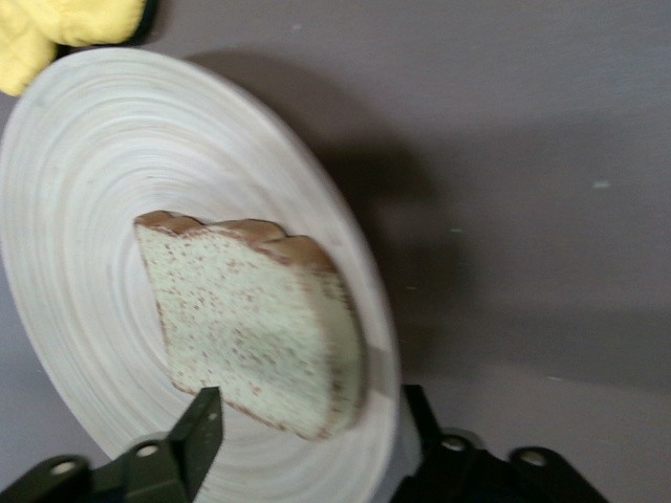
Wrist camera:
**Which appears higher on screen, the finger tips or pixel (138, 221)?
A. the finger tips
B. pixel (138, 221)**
B. pixel (138, 221)

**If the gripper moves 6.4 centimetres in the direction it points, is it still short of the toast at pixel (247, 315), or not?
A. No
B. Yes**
A. No

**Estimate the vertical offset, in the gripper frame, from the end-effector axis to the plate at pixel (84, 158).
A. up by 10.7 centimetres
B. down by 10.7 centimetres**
A. up by 10.7 centimetres

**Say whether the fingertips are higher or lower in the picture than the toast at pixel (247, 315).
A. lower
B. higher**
A. lower

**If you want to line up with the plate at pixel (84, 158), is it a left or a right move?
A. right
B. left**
B. left

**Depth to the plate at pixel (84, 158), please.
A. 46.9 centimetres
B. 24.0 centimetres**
B. 24.0 centimetres

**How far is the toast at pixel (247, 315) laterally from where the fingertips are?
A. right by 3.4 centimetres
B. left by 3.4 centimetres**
B. left by 3.4 centimetres

